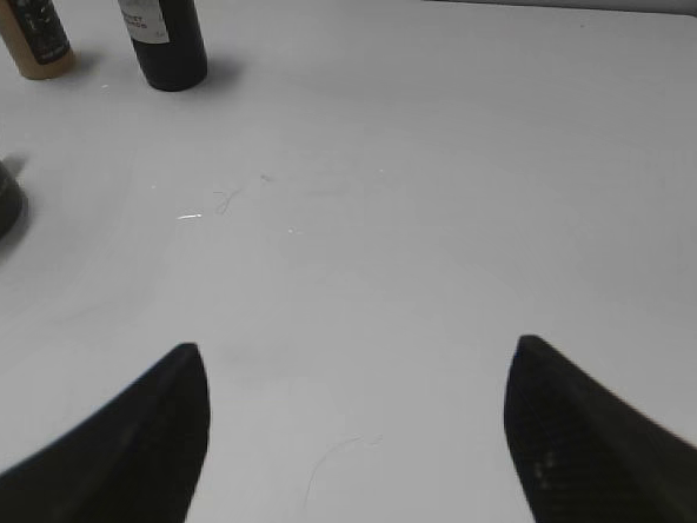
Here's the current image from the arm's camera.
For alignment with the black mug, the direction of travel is left.
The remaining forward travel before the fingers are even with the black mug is 0.300 m.
